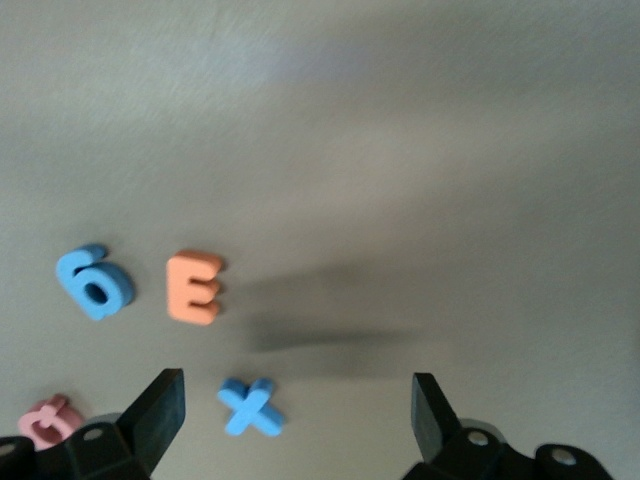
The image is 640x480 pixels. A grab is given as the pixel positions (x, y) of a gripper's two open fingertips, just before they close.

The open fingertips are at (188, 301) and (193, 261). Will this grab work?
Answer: No

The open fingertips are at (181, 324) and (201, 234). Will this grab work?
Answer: Yes

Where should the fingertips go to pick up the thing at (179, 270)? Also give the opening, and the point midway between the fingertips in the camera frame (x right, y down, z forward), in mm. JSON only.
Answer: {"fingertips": [[149, 275], [244, 293]], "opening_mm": 44, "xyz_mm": [-56, 18, 171]}

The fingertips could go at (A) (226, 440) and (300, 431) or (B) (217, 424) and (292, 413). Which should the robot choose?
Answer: B

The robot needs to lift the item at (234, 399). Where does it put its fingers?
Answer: [[214, 447], [302, 362]]

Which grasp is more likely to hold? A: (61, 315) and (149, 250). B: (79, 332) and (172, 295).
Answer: A

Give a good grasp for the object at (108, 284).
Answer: [[64, 298], [133, 258]]

